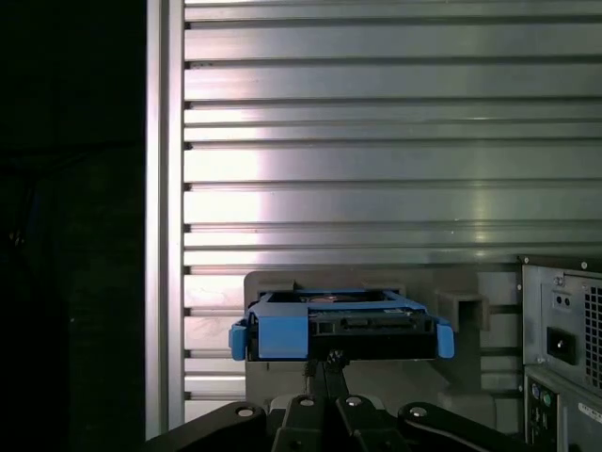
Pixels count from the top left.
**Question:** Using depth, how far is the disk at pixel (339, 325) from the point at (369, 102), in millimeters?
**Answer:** About 237 mm, straight-line.

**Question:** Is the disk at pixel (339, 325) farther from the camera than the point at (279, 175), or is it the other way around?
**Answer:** That's the point at (279, 175).

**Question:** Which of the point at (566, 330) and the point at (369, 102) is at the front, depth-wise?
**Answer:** the point at (566, 330)

